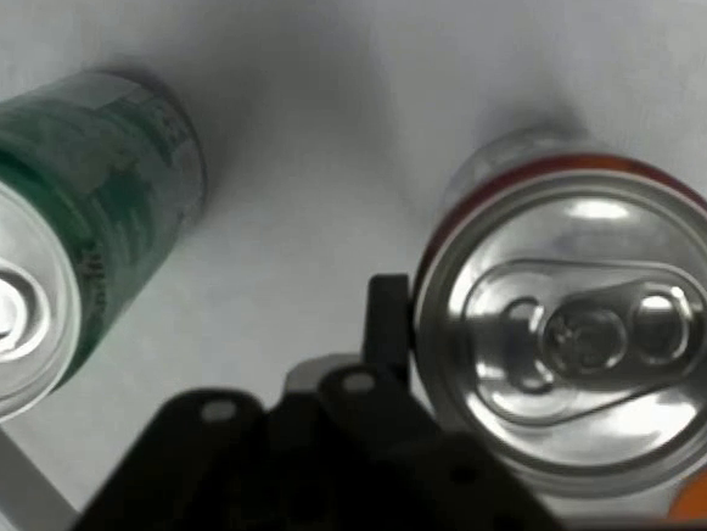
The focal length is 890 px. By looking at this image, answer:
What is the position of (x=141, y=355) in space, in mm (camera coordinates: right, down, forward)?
(-66, 28, 286)

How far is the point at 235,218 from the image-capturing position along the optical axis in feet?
0.88

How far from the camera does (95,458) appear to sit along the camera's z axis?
0.984 feet

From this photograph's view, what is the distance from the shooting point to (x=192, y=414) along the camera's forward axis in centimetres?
11.6

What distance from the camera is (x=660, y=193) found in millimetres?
142

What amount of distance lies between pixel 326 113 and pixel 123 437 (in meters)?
0.13

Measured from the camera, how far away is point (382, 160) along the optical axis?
25.7 centimetres

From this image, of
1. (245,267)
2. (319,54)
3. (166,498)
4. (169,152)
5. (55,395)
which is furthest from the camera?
(55,395)

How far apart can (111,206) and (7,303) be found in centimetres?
2.9

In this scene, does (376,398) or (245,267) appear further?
(245,267)

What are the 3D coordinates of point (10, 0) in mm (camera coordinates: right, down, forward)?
(-96, -75, 252)

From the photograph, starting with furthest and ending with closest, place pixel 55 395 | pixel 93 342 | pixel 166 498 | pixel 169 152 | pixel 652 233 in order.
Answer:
pixel 55 395, pixel 169 152, pixel 93 342, pixel 652 233, pixel 166 498

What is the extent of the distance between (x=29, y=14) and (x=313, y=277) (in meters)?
0.11

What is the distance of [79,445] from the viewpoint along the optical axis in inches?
11.77

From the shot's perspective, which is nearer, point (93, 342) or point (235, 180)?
point (93, 342)

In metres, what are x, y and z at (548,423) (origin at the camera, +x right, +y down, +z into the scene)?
(0.033, 0.026, 0.149)

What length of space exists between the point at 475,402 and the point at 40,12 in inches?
6.96

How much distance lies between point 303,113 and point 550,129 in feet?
0.23

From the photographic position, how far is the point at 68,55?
25.6 cm

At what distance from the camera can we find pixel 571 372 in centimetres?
14.7

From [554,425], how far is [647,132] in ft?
0.42

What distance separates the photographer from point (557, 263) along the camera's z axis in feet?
0.48

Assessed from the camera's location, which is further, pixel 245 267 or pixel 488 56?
pixel 245 267
